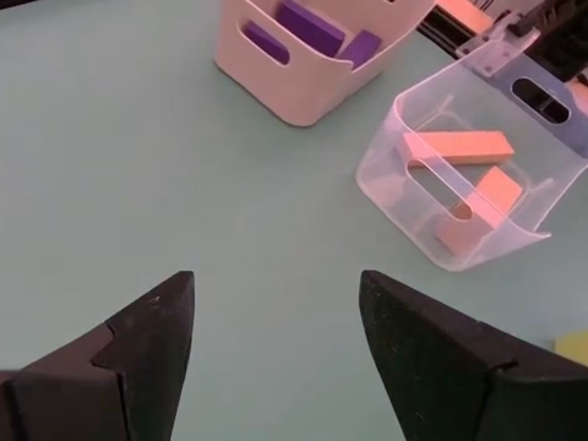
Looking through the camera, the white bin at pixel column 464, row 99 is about 41.2 cm away.
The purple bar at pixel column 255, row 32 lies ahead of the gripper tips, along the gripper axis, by 29.0 cm.
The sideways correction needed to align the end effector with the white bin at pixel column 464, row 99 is 22.3 cm right.
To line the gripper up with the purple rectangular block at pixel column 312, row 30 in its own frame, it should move 6.2 cm right and 10.4 cm up.
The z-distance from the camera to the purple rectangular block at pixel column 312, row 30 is 40.1 cm.
